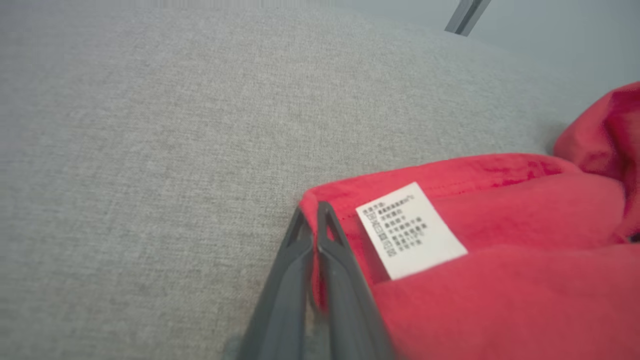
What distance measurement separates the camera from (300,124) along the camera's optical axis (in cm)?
13.5

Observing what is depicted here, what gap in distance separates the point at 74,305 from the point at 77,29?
18.8 cm

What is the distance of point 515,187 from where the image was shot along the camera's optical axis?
0.378 ft

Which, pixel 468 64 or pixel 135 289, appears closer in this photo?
pixel 135 289

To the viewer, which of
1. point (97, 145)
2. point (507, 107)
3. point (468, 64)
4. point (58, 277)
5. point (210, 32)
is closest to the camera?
point (58, 277)

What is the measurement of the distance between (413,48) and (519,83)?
11.1 cm

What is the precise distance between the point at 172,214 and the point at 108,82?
9.5 centimetres

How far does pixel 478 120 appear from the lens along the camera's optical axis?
0.172 metres

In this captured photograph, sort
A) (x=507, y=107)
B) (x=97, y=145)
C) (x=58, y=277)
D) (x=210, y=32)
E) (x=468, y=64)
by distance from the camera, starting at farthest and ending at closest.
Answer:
(x=468, y=64), (x=507, y=107), (x=210, y=32), (x=97, y=145), (x=58, y=277)

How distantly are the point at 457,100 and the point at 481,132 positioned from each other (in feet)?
0.109

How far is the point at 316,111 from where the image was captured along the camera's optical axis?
0.470ft

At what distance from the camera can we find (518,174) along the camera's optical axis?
0.412 feet

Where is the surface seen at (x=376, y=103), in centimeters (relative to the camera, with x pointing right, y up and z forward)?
(3.7, 5.8, 15.9)

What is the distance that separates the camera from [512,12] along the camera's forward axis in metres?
0.500

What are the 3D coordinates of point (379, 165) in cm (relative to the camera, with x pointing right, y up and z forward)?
(3.2, 1.4, 13.0)

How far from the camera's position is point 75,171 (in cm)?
10.0

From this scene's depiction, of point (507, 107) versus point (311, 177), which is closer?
point (311, 177)

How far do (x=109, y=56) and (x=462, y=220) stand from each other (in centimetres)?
21.6

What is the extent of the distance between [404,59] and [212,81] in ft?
0.502

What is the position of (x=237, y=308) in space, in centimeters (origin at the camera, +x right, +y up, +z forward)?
(-2.9, -4.1, 8.7)

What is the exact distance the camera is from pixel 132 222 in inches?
3.69

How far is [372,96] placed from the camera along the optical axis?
162 mm
